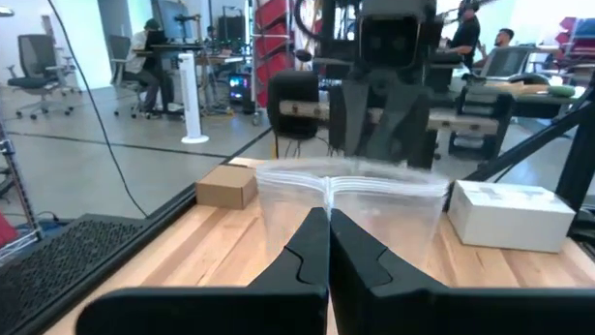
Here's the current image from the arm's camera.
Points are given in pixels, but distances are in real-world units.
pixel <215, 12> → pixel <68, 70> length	7.9 feet
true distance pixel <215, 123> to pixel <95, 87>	7.5 feet
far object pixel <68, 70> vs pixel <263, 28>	pixel <68, 70>
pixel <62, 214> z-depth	6.6 feet
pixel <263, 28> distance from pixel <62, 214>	8.9 feet
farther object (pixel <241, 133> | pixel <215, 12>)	pixel <215, 12>
